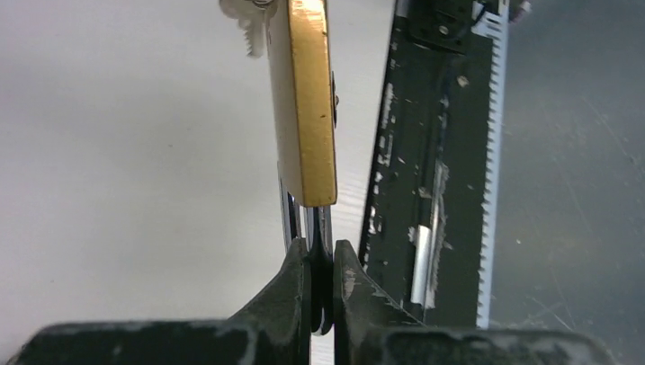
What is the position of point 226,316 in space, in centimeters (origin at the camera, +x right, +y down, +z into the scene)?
(-7.6, 10.6, 30.4)

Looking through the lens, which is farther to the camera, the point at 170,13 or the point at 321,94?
the point at 170,13

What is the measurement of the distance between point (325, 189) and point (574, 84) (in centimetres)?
45.4

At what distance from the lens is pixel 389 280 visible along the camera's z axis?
13.31 inches

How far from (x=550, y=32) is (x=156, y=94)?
426mm

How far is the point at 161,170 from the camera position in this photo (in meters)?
0.32

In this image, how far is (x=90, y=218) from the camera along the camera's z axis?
29.5 cm

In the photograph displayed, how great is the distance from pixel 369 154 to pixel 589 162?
0.832ft

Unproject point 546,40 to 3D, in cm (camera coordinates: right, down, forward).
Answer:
(25.4, -16.2, 43.9)

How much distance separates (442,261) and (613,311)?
19.9 cm

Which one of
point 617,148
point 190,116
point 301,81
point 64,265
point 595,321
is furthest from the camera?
point 617,148

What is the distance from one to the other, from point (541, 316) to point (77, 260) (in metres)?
0.41

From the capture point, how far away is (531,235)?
0.38 m

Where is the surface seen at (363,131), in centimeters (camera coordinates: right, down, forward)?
(3.9, -4.7, 36.5)

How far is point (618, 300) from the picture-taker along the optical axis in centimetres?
38.6

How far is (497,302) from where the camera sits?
1.163 ft

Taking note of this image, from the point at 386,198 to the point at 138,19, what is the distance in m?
0.27

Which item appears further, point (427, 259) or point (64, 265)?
point (427, 259)

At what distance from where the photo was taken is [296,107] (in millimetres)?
91

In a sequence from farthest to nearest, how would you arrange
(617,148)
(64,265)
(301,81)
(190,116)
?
(617,148) → (190,116) → (64,265) → (301,81)

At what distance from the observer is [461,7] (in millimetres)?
409

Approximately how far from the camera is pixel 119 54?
12.87 inches
